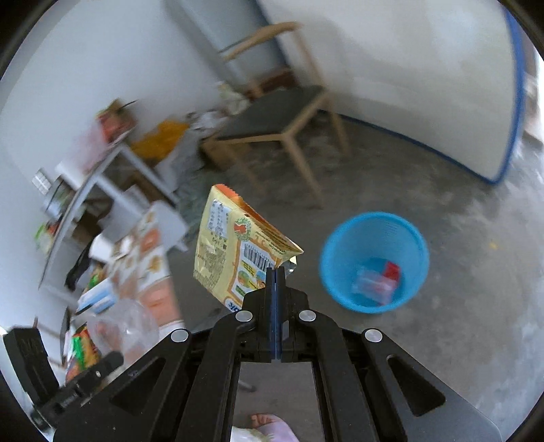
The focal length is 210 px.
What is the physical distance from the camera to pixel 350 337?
0.07 metres

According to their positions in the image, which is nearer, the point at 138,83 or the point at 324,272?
the point at 324,272

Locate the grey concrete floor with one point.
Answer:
(458, 322)

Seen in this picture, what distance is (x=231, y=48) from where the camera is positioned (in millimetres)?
1043

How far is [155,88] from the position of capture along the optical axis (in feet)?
4.50

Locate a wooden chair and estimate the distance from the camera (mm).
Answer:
[289, 112], 603 mm

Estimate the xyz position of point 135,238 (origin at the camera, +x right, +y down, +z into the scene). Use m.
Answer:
(-0.385, 0.040, 0.467)

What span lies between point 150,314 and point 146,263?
0.433 ft

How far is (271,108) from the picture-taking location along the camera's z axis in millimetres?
689

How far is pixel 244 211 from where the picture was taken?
0.446ft

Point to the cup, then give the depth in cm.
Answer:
[125,326], 28.0 cm

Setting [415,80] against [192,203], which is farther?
[192,203]

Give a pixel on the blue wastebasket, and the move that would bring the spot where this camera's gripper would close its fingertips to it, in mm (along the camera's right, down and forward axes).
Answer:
(374, 261), offset (283, 76, 434)

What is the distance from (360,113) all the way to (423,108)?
0.43 m

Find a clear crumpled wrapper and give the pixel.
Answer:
(370, 285)

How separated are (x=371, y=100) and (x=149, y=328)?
1.19 metres

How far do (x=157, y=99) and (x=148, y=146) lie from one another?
545 millimetres

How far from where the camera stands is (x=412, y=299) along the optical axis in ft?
1.59

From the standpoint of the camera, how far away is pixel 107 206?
1.46m

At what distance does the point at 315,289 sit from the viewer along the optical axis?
658 mm

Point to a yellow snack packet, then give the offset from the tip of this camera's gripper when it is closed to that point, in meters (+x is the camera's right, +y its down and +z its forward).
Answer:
[235,251], offset (-0.030, -0.018, 0.008)

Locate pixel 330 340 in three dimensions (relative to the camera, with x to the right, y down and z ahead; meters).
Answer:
(0.018, 0.041, 0.063)

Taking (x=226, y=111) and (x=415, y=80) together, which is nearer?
(x=415, y=80)
